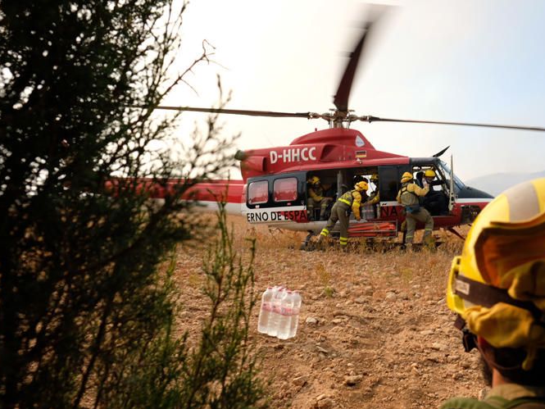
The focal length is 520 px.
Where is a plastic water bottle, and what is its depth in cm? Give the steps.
Location: (275, 311)
Edges: (271, 336), (280, 286)
Apparent size = sqrt((280 - 271)**2 + (336 - 286)**2) = 51 px
Physical size ~ 30.9 cm
Distance from the camera = focal length * physical size / apparent size = 520 * 30.9 / 51 = 315.1 cm
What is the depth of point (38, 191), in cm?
156.9
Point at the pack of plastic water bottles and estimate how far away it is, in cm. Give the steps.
Location: (279, 312)
Edges: (275, 336), (283, 287)
Apparent size = sqrt((283 - 275)**2 + (336 - 287)**2) = 50 px
Physical size ~ 30.1 cm
Distance from the camera = focal length * physical size / apparent size = 520 * 30.1 / 50 = 313.0 cm
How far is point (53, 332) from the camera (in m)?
1.56
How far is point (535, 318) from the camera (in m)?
1.30
